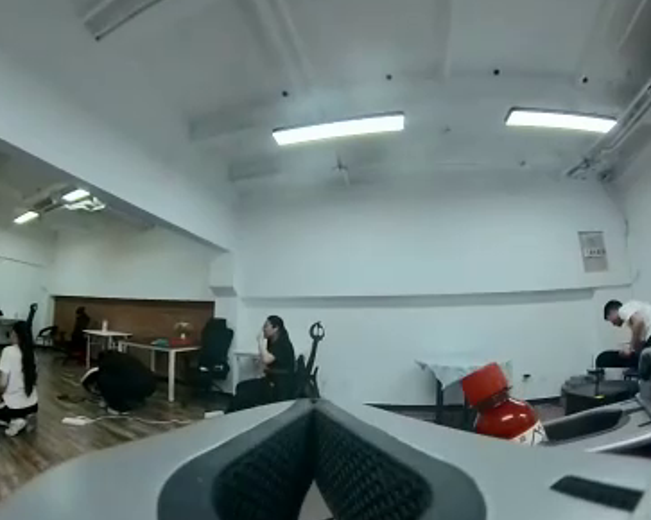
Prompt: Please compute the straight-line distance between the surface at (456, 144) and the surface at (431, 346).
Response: 2.59 m.

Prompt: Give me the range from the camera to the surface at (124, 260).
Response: 4.50 m.

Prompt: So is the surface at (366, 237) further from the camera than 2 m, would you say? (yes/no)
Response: Yes.

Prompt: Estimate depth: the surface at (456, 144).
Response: 3.17 m.

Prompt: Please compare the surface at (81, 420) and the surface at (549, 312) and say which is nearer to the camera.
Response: The surface at (81, 420).

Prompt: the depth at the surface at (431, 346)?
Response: 3.22 m.

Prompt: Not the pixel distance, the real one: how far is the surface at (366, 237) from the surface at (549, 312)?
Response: 2.64 m.

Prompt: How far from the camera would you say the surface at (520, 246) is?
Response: 3.14 m.

